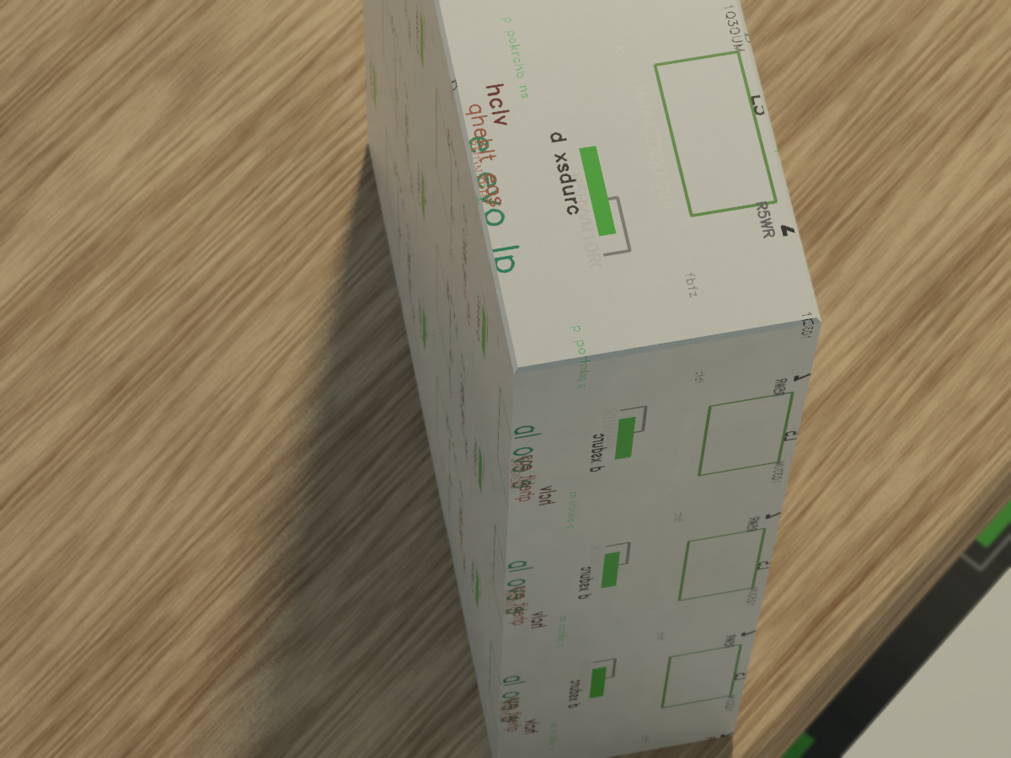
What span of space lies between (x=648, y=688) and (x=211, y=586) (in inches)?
4.39

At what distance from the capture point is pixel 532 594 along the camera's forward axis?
2.355 feet

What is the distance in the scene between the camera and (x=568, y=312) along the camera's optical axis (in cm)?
62.9

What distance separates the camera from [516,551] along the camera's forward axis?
696 millimetres

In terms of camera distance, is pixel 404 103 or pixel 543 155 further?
pixel 404 103

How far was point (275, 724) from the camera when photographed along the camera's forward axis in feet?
2.684

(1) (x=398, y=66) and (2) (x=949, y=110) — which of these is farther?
(2) (x=949, y=110)

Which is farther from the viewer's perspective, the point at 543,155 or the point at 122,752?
the point at 122,752

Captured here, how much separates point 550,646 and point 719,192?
0.140 metres

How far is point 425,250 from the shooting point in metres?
0.765

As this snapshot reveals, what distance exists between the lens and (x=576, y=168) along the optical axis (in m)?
0.641

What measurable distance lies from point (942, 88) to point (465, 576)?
18.2 centimetres

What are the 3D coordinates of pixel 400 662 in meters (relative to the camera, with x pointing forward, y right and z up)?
(0.825, -0.023, -0.063)

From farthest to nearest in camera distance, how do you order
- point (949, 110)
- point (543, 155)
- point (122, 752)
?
point (949, 110) → point (122, 752) → point (543, 155)

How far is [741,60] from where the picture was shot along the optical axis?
65.1 cm

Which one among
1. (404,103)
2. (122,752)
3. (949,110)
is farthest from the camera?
(949,110)

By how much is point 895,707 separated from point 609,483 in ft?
0.416

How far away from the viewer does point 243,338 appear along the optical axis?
85.9 cm

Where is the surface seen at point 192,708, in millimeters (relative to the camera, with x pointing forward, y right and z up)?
(819, -70, -73)

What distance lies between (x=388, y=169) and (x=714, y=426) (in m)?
0.188

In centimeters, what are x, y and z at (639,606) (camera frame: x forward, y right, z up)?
(73.5, 2.7, -4.5)

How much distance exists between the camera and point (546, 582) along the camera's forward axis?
0.714m

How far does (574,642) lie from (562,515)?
0.221ft
